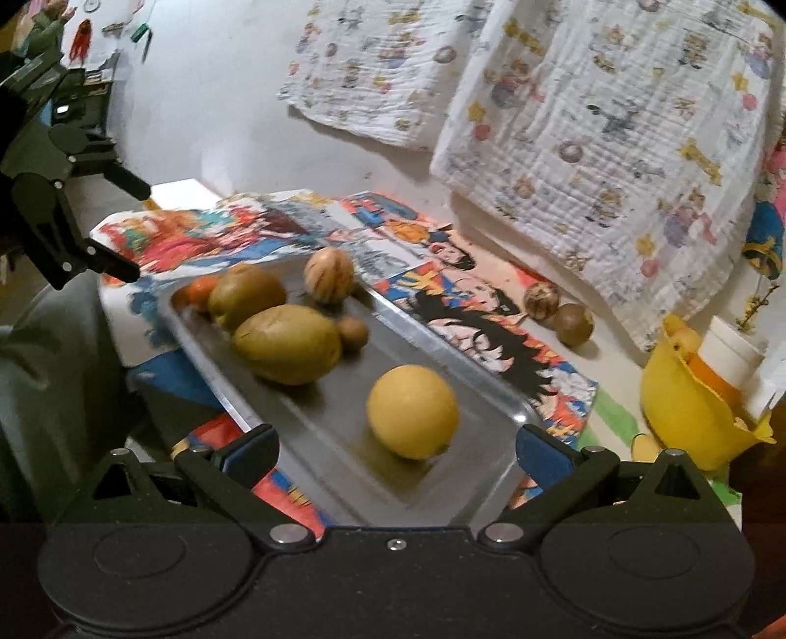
(1) What's the as-the-crow-flies distance from the yellow fruit at column 410, row 407 to the yellow bowl at column 686, row 413?
1. 15.4 centimetres 2. 30.1 centimetres 3. 59.1 centimetres
Solution: 2
(2) How wide must the gripper open to fit around the yellow fruit at column 410, row 407?
1. 5.7 centimetres 2. 3.8 centimetres
Solution: 1
(3) Which object lies further away from the lens, the metal tray at column 331, row 453 or the yellow bowl at column 686, row 413?
1. the yellow bowl 2. the metal tray
Solution: 1
(4) depth from camera for the yellow fruit at column 410, row 407
1. 39.1 centimetres 2. 20.7 centimetres
Solution: 2
